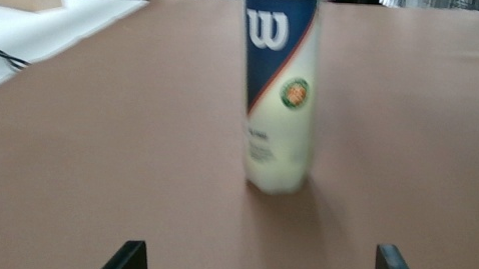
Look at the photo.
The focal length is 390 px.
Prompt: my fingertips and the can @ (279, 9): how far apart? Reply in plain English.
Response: The Euclidean distance from the gripper fingertips to the can @ (279, 9) is 8.6 in.

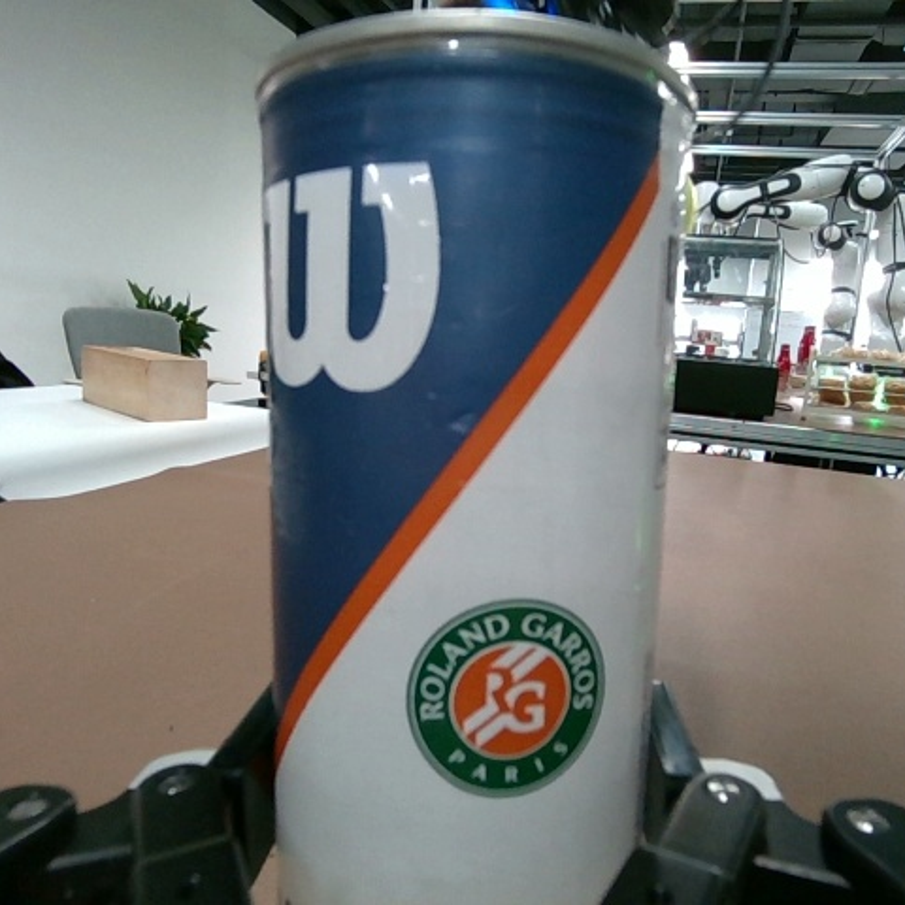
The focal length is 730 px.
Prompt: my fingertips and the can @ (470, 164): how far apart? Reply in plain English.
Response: The Euclidean distance from the gripper fingertips to the can @ (470, 164) is 4.9 in.

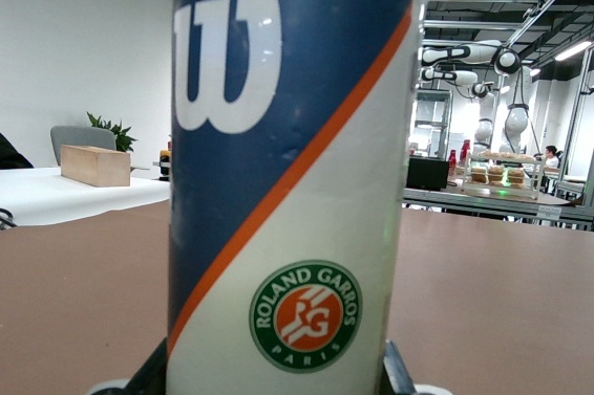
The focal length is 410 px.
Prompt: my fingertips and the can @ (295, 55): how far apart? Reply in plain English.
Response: The Euclidean distance from the gripper fingertips to the can @ (295, 55) is 4.9 in.

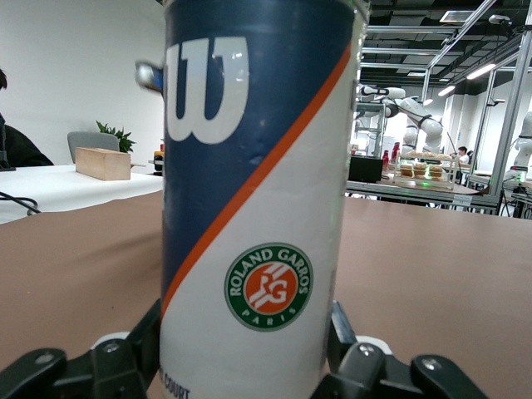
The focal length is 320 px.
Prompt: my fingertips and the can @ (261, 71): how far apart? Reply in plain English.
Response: The Euclidean distance from the gripper fingertips to the can @ (261, 71) is 4.9 in.

